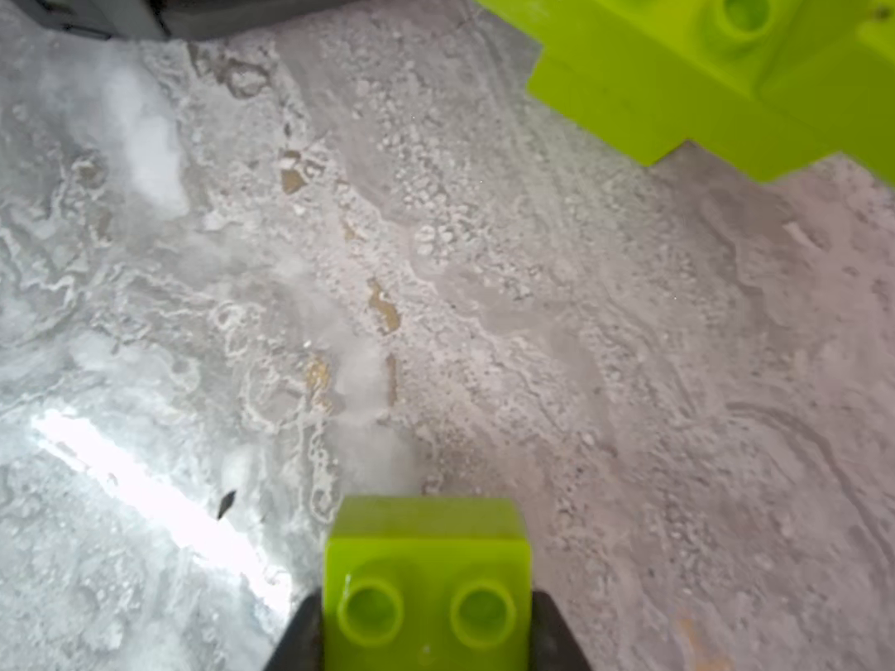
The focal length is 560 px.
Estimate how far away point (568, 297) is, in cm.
12.3
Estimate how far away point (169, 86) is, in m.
0.124
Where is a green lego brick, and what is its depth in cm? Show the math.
Position in the image: (426, 562)
Edges: (324, 629), (527, 630)
Apparent span = √((527 - 324)² + (630 - 629)²) = 203 px
Physical span ≈ 3.2 cm
Distance from the camera = focal length × physical span / apparent span = 560 × 3.2 / 203 = 8.8 cm
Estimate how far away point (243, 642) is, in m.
0.120
